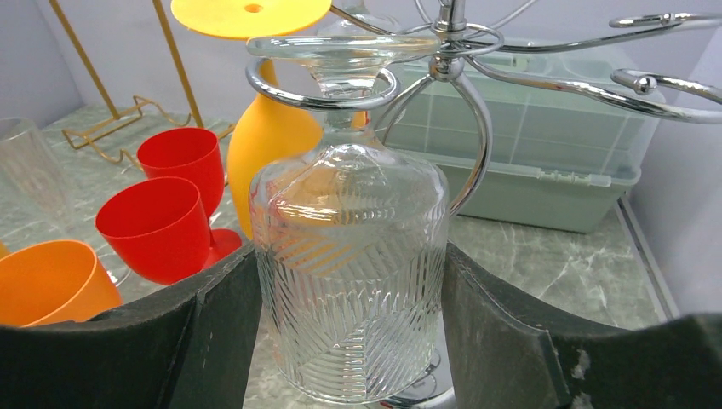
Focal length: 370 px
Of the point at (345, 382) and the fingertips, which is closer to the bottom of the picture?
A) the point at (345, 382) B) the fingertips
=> A
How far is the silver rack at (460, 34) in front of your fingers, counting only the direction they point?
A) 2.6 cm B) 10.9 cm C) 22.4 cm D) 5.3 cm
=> B
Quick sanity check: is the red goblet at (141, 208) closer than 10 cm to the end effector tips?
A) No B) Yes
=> A
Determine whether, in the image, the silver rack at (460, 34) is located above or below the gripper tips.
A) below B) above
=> B
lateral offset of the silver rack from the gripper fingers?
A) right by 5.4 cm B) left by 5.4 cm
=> A
